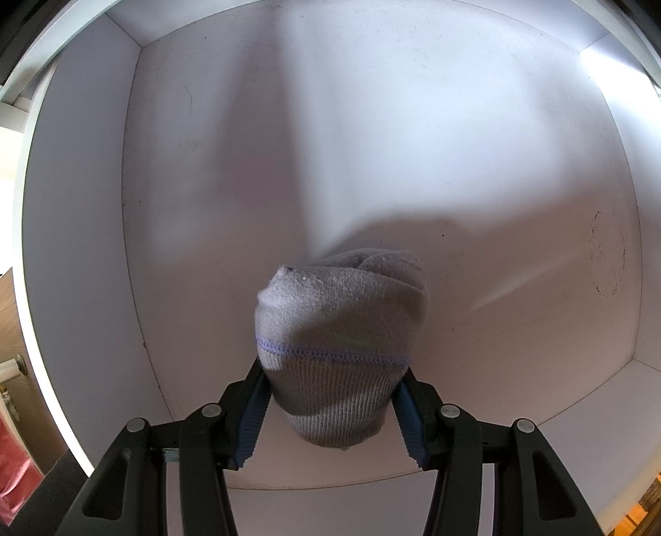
Q: Compute the depth of the surface at <433, 425> in camera coordinates. Use cm.
A: Approx. 7.0 cm
Q: Compute the depth of the surface at <318, 393> in camera coordinates. Use cm.
A: Approx. 9.4 cm
Q: Compute the depth of the surface at <220, 437> in camera coordinates. Use cm.
A: Approx. 6.4 cm
